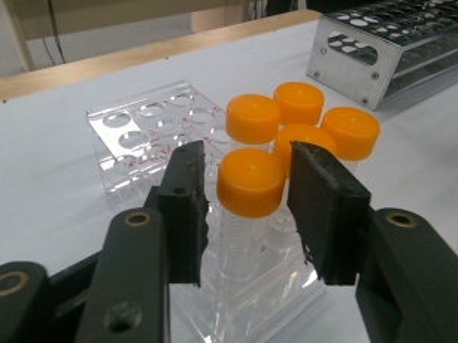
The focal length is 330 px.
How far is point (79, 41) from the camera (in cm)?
220.8
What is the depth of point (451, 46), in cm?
37.3
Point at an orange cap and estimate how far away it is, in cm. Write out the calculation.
Location: (251, 176)
Opposite edges: (247, 217), (254, 150)
Apparent span = √((254 - 247)² + (217 - 150)²) = 67 px
True span ≈ 1.9 cm
Depth = focal length · true span / apparent span = 330 · 1.9 / 67 = 9.4 cm
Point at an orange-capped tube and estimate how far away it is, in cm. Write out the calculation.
Location: (299, 99)
Opposite edges: (278, 103), (322, 103)
Apparent span = 322 - 278 = 44 px
True span ≈ 1.8 cm
Depth = focal length · true span / apparent span = 330 · 1.8 / 44 = 13.5 cm
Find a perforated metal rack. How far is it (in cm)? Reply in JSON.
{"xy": [390, 43], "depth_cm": 31.1}
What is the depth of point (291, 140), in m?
0.097
